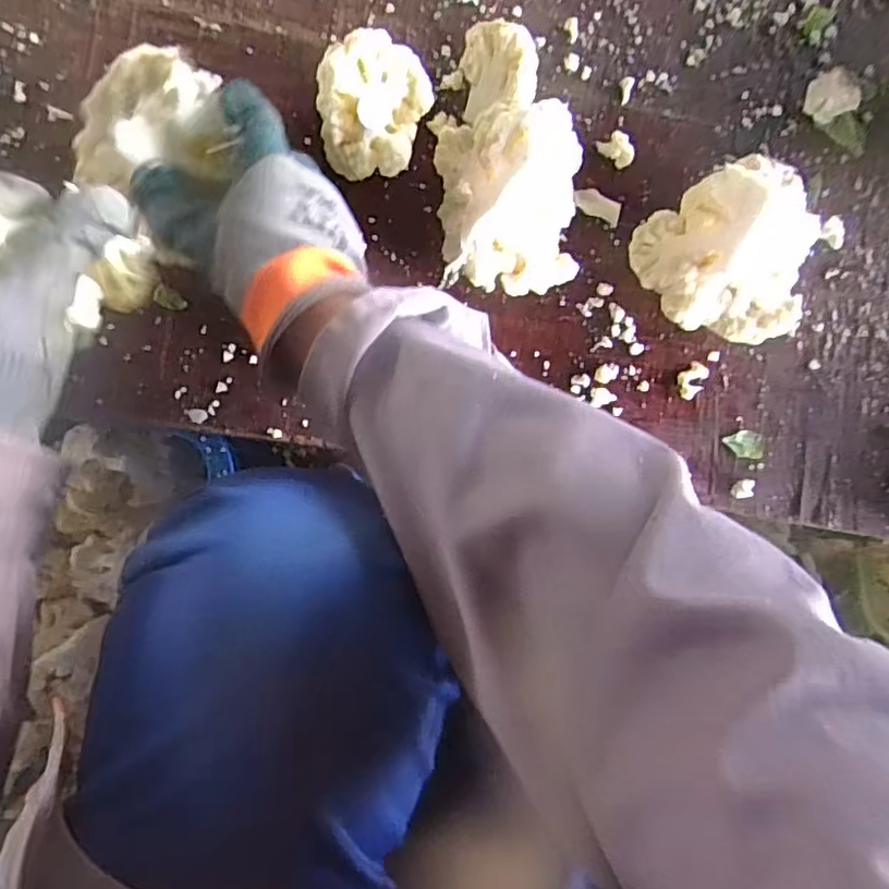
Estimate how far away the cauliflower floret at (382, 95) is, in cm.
39.6
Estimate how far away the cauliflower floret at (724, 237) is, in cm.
40.9
